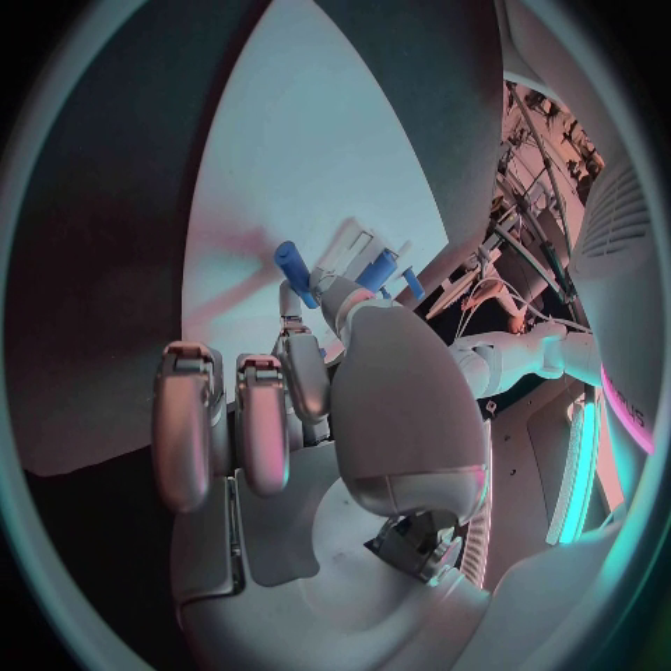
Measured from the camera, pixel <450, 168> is fifteen centimetres away.
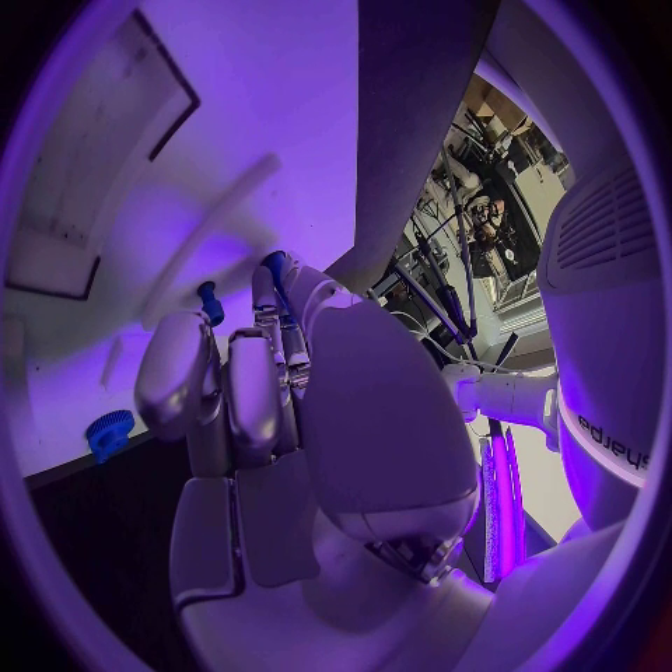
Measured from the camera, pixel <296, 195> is ten centimetres away.
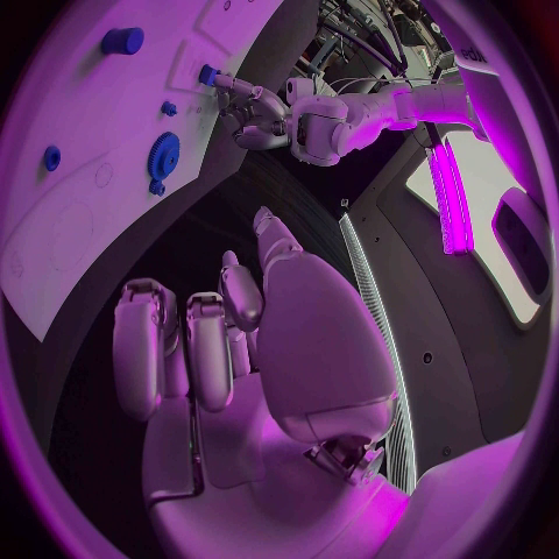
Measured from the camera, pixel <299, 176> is two hundred fifty-four centimetres away.
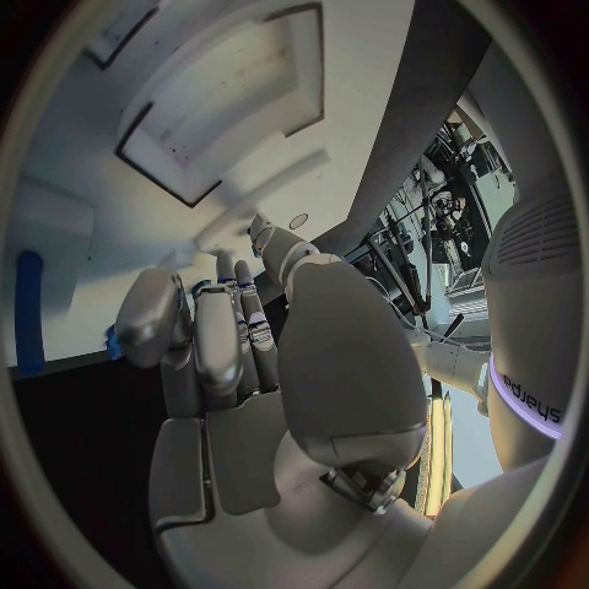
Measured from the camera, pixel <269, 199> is eleven centimetres away.
